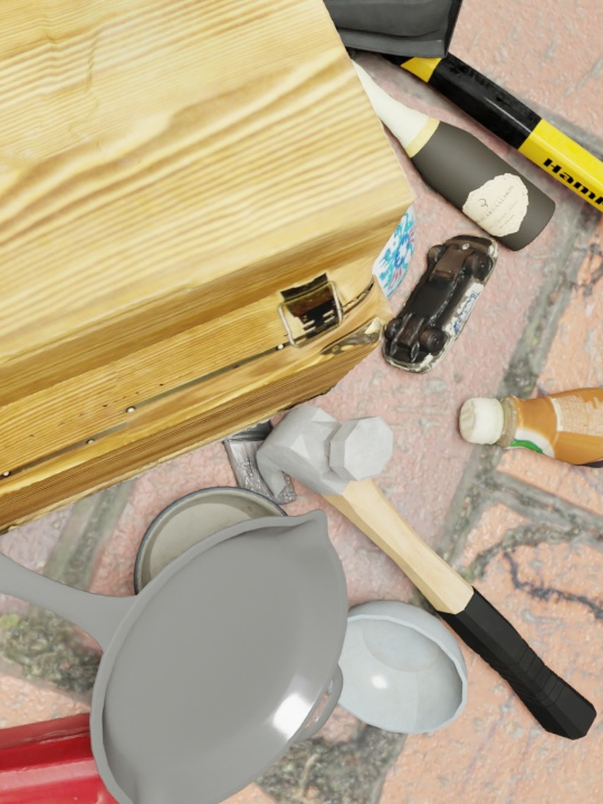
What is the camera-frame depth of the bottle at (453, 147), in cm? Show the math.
Edges: (353, 64), (549, 222)
True size across the view: about 17.8 cm
Size in pixels = sqrt((549 - 353)^2 + (222 - 64)^2) = 252 px
Focal length: about 1020 px
Depth = focal length * true size / size in pixels = 1020 * 17.8 / 252 = 72.0 cm
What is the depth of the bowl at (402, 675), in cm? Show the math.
Edges: (402, 602), (402, 733)
True size across the view: about 9.1 cm
Size in pixels = 733 - 602 = 131 px
Depth = focal length * true size / size in pixels = 1020 * 9.1 / 131 = 70.9 cm
